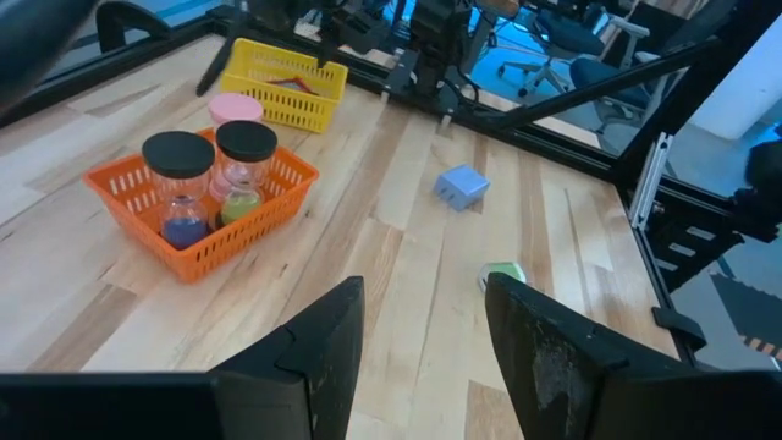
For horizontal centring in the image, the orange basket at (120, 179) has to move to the right.
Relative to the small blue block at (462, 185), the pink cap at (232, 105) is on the left in the image.
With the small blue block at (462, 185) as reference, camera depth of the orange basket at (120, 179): closer.
